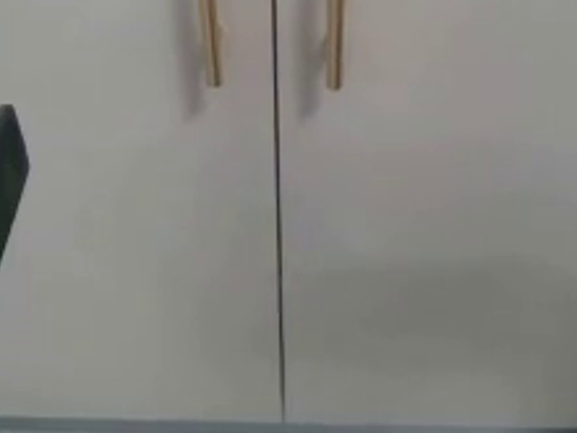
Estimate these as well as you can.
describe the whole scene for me Two plain, pale doors sit side by side with a thin dark vertical gap between them. Each has a vertical bar handle near the top of the view, and soft shadows fall across the surfaces. A dark piece, probably part of the gripper, pokes in at the left edge, and a grey strip runs along the bottom.
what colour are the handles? They're a gold or brass colour.
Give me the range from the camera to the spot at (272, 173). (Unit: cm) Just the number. 64.7
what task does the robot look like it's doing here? Possibly opening or closing a cabinet
